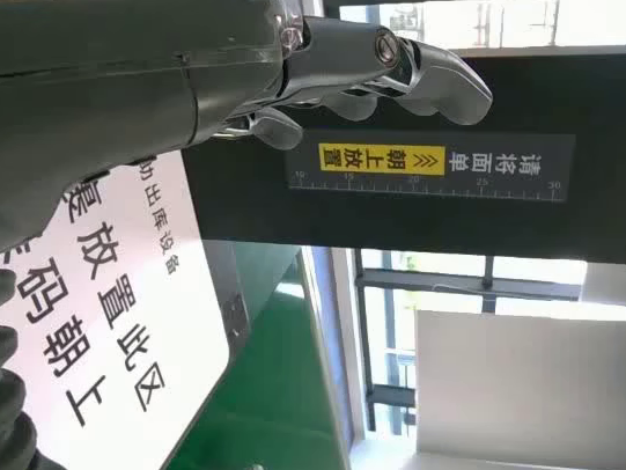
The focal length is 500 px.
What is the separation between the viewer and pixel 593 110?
22.8cm

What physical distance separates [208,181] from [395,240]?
0.405 ft

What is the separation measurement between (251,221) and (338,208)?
0.061 m

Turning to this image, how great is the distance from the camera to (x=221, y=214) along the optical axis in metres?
0.333

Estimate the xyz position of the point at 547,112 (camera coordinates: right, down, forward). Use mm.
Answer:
(116, -60, 236)

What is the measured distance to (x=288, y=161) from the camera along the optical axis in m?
0.297

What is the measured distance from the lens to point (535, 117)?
239 millimetres

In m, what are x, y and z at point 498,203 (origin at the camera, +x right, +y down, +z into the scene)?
(0.102, -0.018, 0.267)

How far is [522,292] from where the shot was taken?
199.4 cm

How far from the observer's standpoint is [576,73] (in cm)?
22.4

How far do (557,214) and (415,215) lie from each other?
0.077m

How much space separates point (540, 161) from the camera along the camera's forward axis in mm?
248

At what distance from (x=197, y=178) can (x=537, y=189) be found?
20.5 centimetres

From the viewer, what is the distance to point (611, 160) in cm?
23.6

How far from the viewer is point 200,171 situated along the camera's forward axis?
32.2cm

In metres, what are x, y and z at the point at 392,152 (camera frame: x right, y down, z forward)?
(0.044, -0.046, 0.272)
